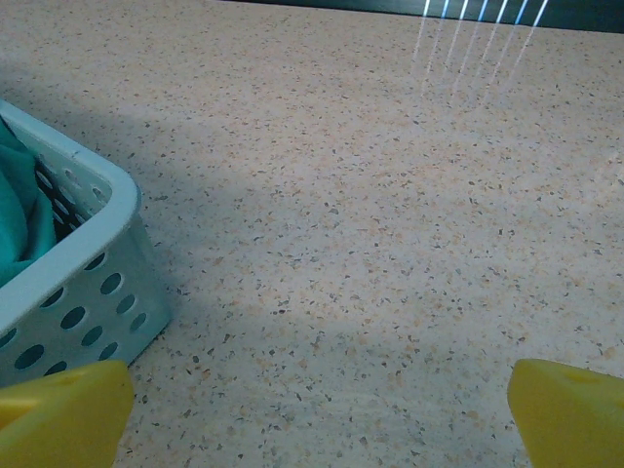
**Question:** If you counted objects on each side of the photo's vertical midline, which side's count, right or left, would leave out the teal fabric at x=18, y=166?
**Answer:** Right.

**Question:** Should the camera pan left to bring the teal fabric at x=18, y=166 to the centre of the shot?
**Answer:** Yes.

